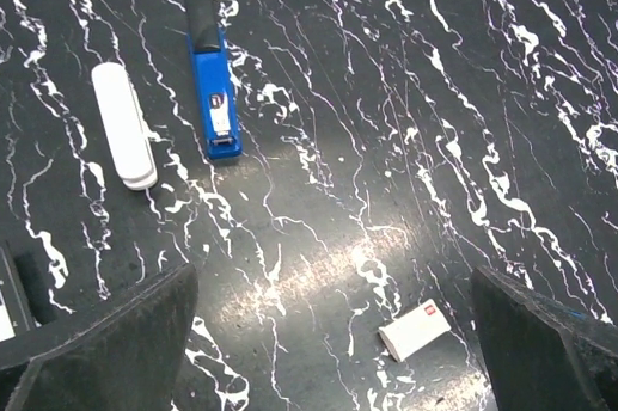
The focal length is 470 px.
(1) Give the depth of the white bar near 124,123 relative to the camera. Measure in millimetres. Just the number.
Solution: 396
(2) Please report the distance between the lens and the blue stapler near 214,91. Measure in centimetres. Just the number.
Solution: 42.2
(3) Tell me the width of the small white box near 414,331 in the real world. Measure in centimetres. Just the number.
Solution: 3.0
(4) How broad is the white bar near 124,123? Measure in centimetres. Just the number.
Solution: 3.2
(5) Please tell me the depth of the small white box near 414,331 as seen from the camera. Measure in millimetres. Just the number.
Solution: 406
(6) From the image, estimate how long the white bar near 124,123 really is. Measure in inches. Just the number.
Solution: 4.4
